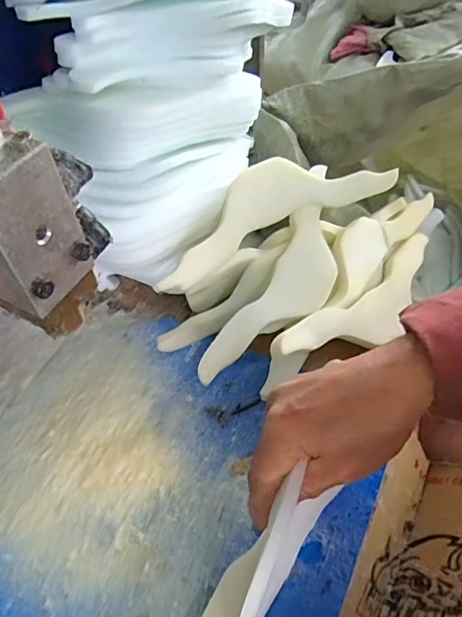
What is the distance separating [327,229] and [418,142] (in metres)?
0.54

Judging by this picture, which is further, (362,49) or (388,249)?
(362,49)

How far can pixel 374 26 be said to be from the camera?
1835mm

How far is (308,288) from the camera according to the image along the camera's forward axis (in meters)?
0.47

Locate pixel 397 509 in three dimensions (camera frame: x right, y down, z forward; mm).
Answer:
(156, 188, 456)

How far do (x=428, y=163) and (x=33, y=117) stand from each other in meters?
0.77

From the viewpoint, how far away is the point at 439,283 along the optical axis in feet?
3.01

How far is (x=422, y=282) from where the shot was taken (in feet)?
3.00

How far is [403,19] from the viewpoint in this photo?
1.76 m

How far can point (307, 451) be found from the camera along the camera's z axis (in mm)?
287

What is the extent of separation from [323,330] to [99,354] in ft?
0.73

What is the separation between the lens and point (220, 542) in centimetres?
37.7

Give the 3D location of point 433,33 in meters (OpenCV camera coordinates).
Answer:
(0.695, -0.945, 1.676)

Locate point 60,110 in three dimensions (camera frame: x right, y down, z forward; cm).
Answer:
(-14.3, -16.6, 40.9)

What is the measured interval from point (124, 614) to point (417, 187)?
0.85 m

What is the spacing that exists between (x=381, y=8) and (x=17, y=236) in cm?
203.5

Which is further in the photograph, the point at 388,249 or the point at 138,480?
the point at 388,249

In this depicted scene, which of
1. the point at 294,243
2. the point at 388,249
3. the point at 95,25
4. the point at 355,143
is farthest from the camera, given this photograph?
the point at 355,143

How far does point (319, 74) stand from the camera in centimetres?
197.9

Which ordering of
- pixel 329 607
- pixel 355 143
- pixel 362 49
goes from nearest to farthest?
pixel 329 607 < pixel 355 143 < pixel 362 49

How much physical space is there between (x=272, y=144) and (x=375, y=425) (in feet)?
1.16

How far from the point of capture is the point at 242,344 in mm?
438

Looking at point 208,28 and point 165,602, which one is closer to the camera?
point 165,602
